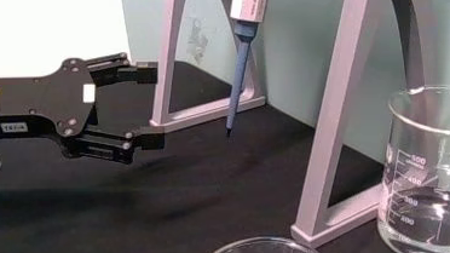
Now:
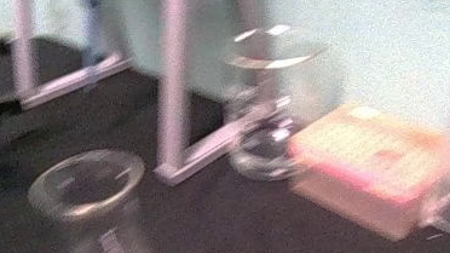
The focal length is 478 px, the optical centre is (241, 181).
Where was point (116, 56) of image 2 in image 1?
[253, 90]
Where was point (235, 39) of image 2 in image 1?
[405, 94]
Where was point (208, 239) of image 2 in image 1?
out of view
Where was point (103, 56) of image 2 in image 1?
[242, 90]
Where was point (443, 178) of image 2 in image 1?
out of view
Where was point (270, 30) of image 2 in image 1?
[447, 88]
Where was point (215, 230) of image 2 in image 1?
out of view
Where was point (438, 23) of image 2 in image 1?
out of view
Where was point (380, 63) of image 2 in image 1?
out of view
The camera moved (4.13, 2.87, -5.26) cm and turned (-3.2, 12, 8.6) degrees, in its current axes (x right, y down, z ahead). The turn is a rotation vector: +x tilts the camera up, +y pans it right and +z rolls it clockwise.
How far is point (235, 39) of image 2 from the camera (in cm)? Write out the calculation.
Match in image 1: (405, 94)
Lens distortion: small
With the camera's turn undone = (405, 94) rotated by (3.2, -12, -8.6) degrees = (285, 55)
Shift in x = 285 - 235 = 50 px
Pixels from centre = 285 - 241 = 44 px
Depth = (focal length * move right - pixels from centre * move ahead) / shift = (478 * 4.13 - 44 * (-5.26)) / 50 = (1974.14 - (-231.44)) / 50 = 2205.58 / 50 = 44.1 cm
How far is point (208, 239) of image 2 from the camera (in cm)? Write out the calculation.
Match in image 1: out of view, so can't triangulate
Depth ≈ 39.0 cm
